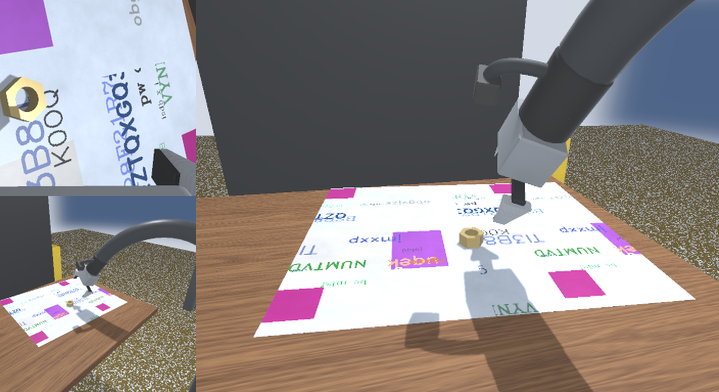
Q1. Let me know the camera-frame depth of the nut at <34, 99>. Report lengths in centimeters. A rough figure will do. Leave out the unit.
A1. 23

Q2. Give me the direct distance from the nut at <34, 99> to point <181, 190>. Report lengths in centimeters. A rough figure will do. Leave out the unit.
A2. 17

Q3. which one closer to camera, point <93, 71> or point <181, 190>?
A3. point <181, 190>

